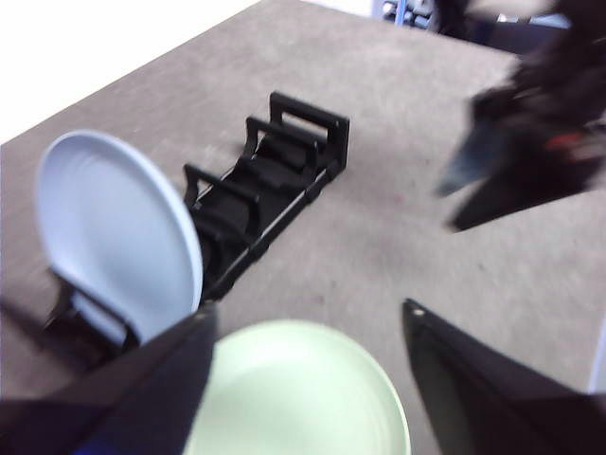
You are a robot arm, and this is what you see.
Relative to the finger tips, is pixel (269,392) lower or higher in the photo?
lower
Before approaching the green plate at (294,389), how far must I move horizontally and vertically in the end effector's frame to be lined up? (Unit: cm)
1.4 centimeters left, 19.7 centimeters down
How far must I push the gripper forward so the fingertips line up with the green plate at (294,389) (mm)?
194 millimeters
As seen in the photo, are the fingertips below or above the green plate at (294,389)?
above
